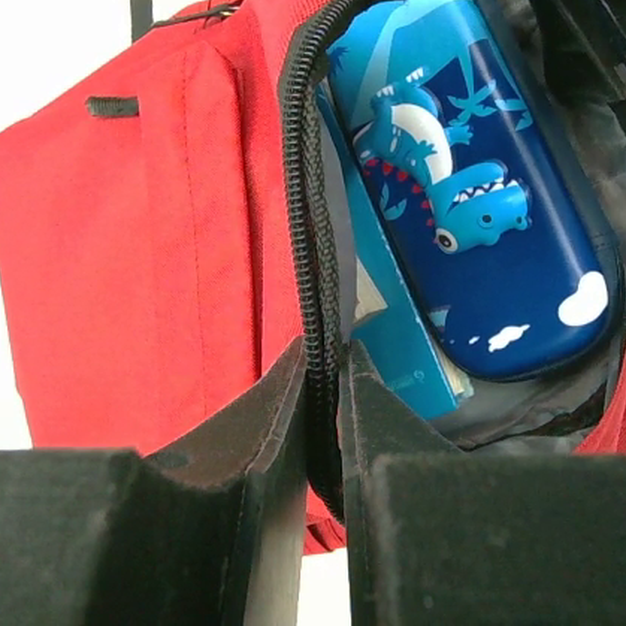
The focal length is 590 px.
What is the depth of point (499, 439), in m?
0.305
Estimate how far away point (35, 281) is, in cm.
34.7
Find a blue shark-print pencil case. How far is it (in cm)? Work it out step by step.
Pixel: (495, 223)
Edge pixels: (380, 212), (562, 126)
Span in the image = sqrt((562 - 380)^2 + (212 - 126)^2) = 201 px
True span ≈ 10.0 cm
Distance = focal length * true span / span in the image = 590 * 10.0 / 201 = 29.4 cm
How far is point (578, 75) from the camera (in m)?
0.253
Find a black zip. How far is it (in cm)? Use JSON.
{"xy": [310, 221], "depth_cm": 12.9}
